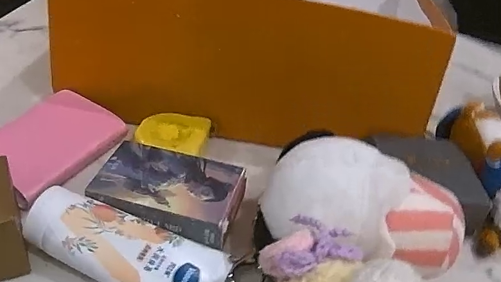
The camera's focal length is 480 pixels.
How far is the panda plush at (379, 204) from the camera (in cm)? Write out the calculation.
Physical size ≈ 10.6 cm
Edges: (266, 186), (464, 219)
Size in the image = √((464 - 266)² + (219 - 186)²) = 201 px
Depth = focal length · physical size / size in the image = 480 · 10.6 / 201 = 25.3 cm
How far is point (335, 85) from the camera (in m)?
0.329
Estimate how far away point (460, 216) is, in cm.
24.2
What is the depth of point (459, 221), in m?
0.239
